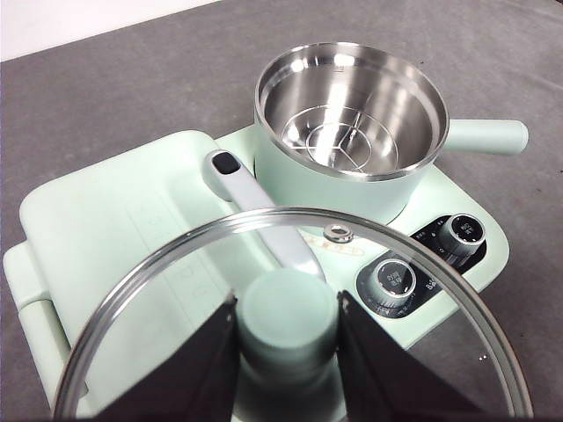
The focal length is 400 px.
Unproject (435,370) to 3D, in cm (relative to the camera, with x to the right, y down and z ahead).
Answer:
(12.7, 13.8, 34.7)

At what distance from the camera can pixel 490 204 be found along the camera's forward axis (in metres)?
0.457

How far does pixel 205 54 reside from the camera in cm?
56.7

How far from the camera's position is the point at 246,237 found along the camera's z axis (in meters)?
0.306

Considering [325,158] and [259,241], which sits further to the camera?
[325,158]

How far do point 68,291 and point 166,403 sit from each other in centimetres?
23.9

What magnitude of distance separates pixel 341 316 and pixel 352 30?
2.048ft

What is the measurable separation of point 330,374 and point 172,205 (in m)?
0.235

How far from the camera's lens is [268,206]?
0.917 feet

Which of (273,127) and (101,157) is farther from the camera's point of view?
(101,157)

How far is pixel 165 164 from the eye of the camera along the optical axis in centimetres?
34.1

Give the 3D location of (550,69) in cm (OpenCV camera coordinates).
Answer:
(40.4, -21.9, 61.7)

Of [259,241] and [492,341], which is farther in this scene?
[259,241]

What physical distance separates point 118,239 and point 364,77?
0.257 meters

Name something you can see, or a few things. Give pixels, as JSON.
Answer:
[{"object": "wire rack", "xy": [339, 141]}, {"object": "lid", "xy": [439, 334]}]

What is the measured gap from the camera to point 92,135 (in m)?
0.465

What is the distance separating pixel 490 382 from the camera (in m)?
0.343

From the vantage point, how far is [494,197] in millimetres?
464
